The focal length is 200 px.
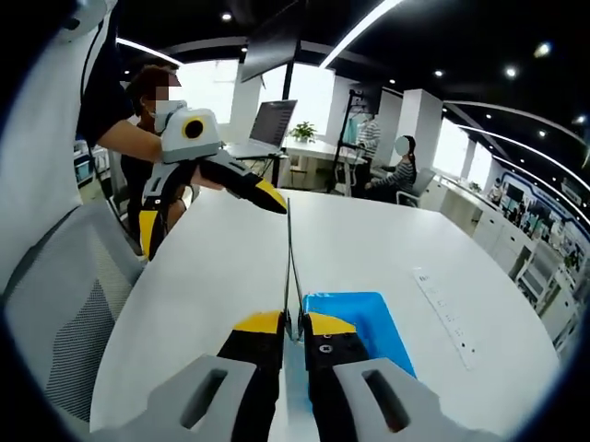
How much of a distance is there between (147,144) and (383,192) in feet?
7.01

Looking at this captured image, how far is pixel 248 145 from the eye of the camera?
876 mm

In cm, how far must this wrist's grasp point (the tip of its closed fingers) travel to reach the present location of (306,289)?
20.9

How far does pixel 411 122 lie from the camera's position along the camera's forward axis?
10.350 ft

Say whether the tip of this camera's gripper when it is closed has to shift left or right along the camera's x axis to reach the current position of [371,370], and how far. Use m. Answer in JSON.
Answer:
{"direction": "right", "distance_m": 0.022}

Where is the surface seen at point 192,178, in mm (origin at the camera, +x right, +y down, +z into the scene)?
(-144, -64, 236)

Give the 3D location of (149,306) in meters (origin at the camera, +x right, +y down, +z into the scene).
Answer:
(-0.231, 0.129, 0.222)

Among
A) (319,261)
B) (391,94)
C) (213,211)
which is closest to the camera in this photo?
(319,261)

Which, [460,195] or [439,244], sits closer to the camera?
[439,244]

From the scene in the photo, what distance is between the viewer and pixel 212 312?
0.25 metres

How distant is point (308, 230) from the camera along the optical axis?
50.5cm

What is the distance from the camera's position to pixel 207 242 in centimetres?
39.3

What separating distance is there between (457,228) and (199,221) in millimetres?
1101

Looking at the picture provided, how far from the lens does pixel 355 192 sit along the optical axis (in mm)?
2381

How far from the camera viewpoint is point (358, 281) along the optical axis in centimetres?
36.1

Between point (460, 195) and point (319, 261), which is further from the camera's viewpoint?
point (460, 195)

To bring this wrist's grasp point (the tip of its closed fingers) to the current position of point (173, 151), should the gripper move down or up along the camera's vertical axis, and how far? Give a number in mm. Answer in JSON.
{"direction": "up", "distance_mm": 149}

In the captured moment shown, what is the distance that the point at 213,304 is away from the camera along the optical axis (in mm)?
263

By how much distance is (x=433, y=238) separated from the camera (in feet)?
1.91

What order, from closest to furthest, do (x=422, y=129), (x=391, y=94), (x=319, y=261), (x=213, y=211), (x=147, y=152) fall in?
(x=147, y=152)
(x=319, y=261)
(x=213, y=211)
(x=422, y=129)
(x=391, y=94)

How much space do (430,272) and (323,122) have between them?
422.2 cm

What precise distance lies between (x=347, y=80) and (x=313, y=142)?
2.10m

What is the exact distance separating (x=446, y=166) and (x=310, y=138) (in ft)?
12.99

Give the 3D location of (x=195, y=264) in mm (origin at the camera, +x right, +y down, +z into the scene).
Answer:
(-190, 76, 328)

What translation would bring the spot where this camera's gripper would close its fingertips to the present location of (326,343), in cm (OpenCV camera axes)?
(1.0, -0.8, -5.0)

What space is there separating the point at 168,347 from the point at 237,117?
4.54 meters
